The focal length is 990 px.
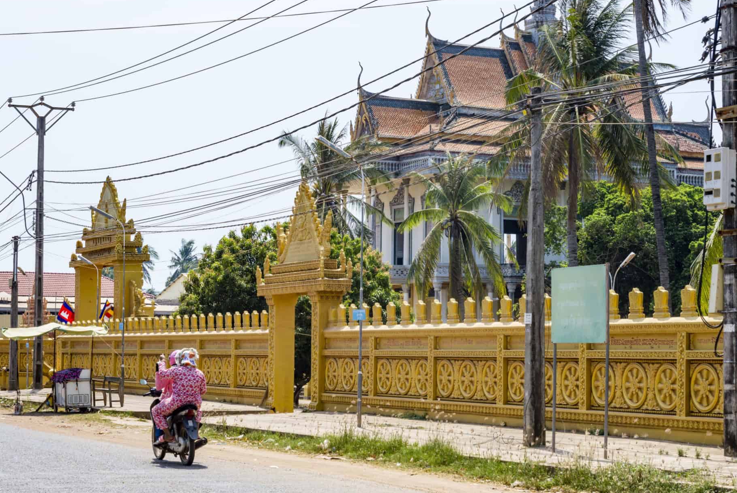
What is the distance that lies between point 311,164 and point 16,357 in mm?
13796

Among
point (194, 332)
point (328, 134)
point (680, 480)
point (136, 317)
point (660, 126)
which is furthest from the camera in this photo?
point (660, 126)

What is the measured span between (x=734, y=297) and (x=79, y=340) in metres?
28.2

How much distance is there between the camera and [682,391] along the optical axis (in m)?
14.6

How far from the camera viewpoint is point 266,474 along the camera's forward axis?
39.9 feet

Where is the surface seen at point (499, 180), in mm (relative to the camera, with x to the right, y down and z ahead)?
(4299, -2169, 32560)

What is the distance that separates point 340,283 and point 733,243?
11077mm

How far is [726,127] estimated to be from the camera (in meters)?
13.2

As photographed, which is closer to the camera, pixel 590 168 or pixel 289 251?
pixel 289 251

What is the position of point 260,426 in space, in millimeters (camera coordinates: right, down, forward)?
(-2003, 3327, 18372)

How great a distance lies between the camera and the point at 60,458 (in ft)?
44.4

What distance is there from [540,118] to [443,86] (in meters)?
33.3

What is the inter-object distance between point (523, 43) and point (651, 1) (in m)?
22.6

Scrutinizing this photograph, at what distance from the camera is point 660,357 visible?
15.0 m

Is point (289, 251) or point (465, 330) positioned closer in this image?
point (465, 330)

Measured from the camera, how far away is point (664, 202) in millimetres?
39789

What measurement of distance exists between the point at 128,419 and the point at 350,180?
844 inches

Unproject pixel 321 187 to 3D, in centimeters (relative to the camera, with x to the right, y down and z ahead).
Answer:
(-198, -247, 4184)

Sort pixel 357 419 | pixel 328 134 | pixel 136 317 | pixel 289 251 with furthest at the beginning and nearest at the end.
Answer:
1. pixel 328 134
2. pixel 136 317
3. pixel 289 251
4. pixel 357 419

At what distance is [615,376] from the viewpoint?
51.7 ft

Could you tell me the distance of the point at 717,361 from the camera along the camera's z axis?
14110mm

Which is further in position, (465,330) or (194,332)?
(194,332)

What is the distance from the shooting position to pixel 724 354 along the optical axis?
12.9 m
